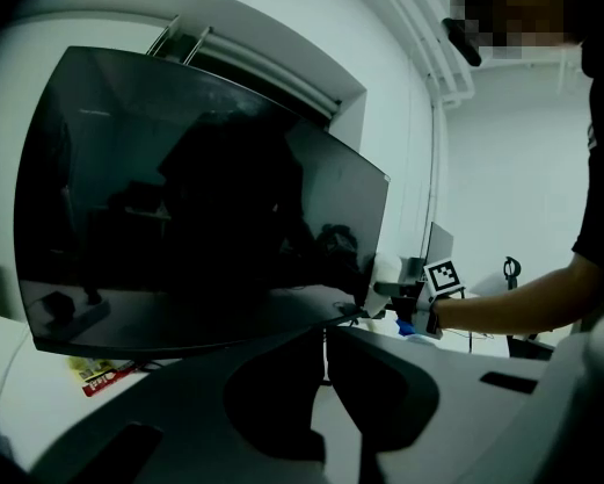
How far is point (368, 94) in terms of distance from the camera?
2.132 feet

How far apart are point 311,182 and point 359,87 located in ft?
2.549

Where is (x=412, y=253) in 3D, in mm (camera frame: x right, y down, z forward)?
(840, 88, 1176)

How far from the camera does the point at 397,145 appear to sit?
85.5cm

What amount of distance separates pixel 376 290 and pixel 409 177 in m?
0.989

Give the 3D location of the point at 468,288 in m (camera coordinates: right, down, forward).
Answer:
(1.537, 0.436, 1.164)

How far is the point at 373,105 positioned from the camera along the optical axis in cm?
68.3

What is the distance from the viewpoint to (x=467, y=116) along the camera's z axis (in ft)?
3.651

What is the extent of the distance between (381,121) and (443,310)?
0.912 m

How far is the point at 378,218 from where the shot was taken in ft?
1.238

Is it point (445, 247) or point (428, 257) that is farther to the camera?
point (445, 247)

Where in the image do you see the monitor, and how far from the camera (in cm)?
(188, 208), 17.8 cm

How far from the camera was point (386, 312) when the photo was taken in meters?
0.603

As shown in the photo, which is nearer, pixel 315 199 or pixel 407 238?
pixel 315 199

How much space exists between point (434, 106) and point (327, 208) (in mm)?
2069

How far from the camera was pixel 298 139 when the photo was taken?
0.237 meters

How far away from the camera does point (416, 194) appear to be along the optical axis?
3.632ft

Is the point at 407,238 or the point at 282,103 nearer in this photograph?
the point at 282,103
